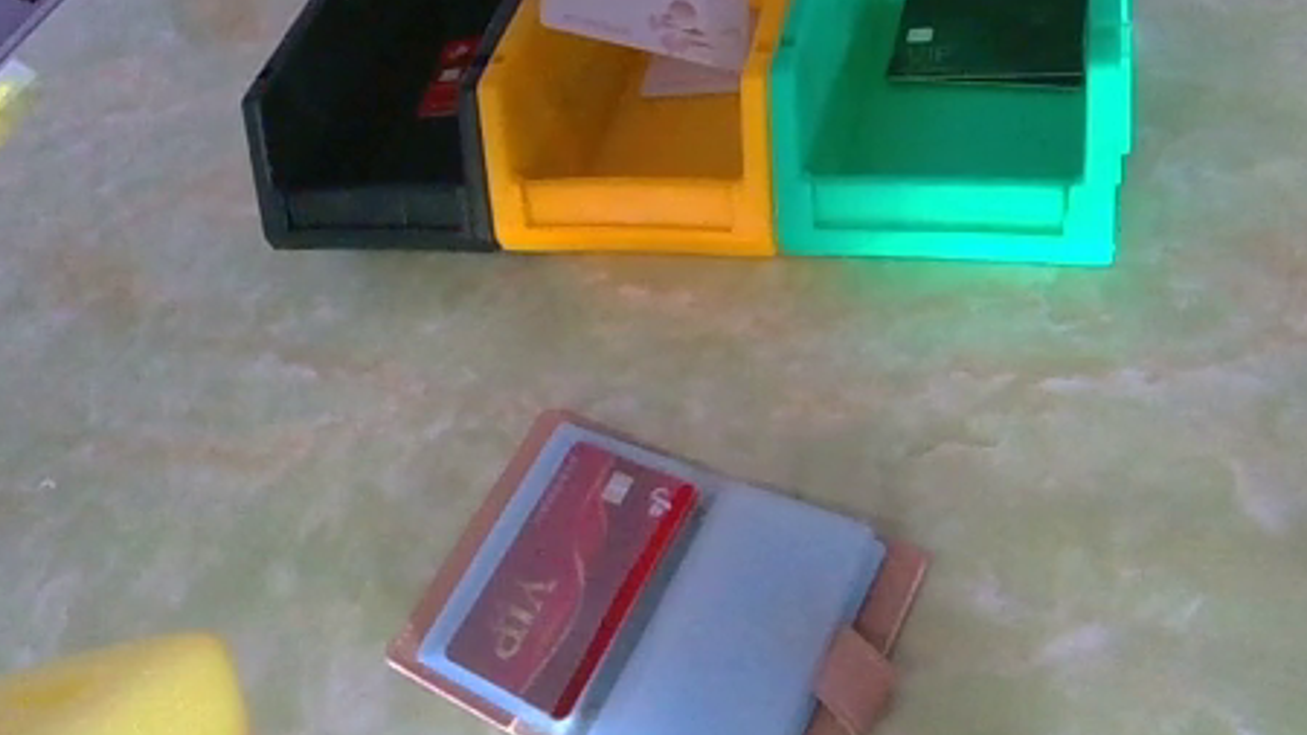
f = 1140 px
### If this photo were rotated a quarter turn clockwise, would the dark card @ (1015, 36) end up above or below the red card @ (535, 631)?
Below.

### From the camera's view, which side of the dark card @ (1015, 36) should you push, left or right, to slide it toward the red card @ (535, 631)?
Right.

